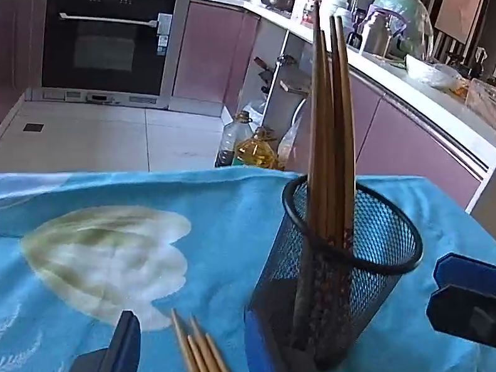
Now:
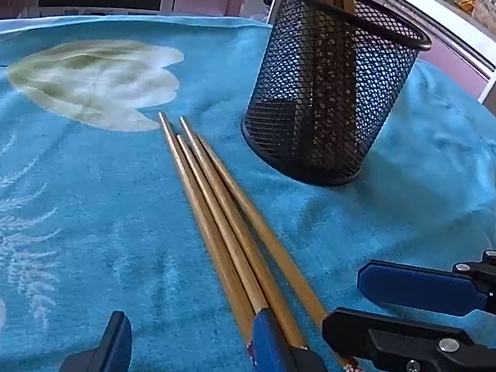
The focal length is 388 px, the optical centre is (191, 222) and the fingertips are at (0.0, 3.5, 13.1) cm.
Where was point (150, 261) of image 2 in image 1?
out of view
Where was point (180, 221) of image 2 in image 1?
out of view
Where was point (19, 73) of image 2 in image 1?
[36, 250]
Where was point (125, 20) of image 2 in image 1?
[132, 181]
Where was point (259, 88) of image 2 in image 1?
[265, 274]
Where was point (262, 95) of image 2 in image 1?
[267, 279]
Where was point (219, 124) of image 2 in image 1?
[225, 315]
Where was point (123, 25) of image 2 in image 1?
[130, 188]
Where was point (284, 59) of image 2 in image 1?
[287, 255]
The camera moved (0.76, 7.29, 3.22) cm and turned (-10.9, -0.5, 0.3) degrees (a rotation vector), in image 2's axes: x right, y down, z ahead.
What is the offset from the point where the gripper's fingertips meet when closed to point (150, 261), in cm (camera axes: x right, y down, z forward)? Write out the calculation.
Match in image 1: out of view, so can't triangulate
Depth by eye: about 15.6 cm
Right of the camera = (x - centre x) * depth / focal length = (150 - 191) * 15.6 / 388 = -1.6 cm
Down from the camera = (y - centre y) * depth / focal length = (261 - 222) * 15.6 / 388 = 1.6 cm
Offset = (right, down, depth) - fingertips = (-1.6, 1.6, 15.6) - (0.0, 3.5, 13.1) = (-1.6, -1.9, 2.5) cm
Between the fingers? no
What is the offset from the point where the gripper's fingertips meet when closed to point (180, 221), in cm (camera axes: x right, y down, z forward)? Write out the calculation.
Match in image 1: out of view, so can't triangulate
Depth by eye: about 17.3 cm
Right of the camera = (x - centre x) * depth / focal length = (180 - 191) * 17.3 / 388 = -0.5 cm
Down from the camera = (y - centre y) * depth / focal length = (221 - 222) * 17.3 / 388 = 0.0 cm
Offset = (right, down, depth) - fingertips = (-0.5, 0.0, 17.3) - (0.0, 3.5, 13.1) = (-0.5, -3.5, 4.2) cm
Between the fingers? no
